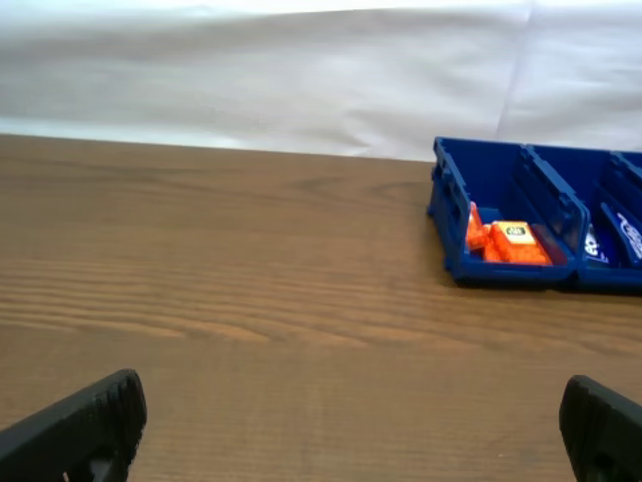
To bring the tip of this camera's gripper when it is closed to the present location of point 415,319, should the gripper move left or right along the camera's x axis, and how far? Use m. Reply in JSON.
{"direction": "right", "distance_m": 0.071}

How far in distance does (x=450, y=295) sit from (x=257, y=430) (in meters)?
0.198

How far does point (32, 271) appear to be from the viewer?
0.380m

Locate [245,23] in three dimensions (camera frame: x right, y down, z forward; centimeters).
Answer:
(-8.8, -25.5, 51.3)

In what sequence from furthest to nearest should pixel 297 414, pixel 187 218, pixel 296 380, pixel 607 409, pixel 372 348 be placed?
pixel 187 218
pixel 372 348
pixel 296 380
pixel 297 414
pixel 607 409

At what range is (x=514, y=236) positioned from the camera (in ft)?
1.266

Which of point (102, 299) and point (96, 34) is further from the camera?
point (96, 34)

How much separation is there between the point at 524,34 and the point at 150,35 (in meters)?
0.444

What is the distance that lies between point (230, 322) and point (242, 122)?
329mm

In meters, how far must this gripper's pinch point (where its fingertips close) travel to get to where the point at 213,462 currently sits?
0.188

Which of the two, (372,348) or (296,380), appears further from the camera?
(372,348)

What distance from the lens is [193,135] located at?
1.960 ft

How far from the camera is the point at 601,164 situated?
0.451 metres

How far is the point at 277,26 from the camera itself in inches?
20.14

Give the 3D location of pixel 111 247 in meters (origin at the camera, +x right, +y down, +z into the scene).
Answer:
(-0.194, 0.006, 0.412)

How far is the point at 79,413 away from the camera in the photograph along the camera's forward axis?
0.082m

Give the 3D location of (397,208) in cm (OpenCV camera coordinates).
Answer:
(8.9, -3.8, 49.6)

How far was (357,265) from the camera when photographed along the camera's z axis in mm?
405

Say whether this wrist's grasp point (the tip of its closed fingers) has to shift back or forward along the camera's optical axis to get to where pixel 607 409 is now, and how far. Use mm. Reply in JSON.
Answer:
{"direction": "back", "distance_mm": 22}

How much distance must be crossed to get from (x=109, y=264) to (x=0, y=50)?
1.181 ft

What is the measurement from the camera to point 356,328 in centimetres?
33.8

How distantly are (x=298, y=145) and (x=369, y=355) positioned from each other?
36.0 centimetres

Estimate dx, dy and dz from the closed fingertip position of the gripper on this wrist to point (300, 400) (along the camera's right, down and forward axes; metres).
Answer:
(-0.018, 0.068, 0.185)

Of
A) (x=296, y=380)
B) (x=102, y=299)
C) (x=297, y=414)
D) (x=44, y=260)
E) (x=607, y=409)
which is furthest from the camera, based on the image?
(x=44, y=260)

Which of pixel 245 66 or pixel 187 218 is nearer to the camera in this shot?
pixel 187 218

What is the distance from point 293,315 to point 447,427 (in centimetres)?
14.1

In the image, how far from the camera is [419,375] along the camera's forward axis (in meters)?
0.301
